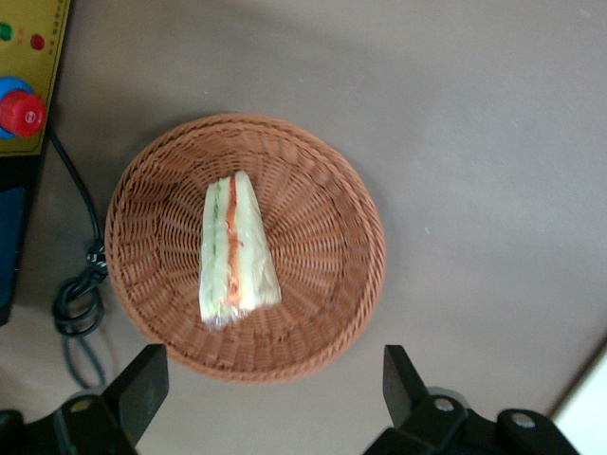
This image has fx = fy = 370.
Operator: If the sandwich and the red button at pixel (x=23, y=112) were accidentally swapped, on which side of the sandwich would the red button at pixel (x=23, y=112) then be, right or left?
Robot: right
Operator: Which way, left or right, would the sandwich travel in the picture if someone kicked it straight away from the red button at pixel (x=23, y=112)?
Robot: right
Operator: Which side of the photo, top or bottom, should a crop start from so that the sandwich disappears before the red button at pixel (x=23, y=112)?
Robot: bottom
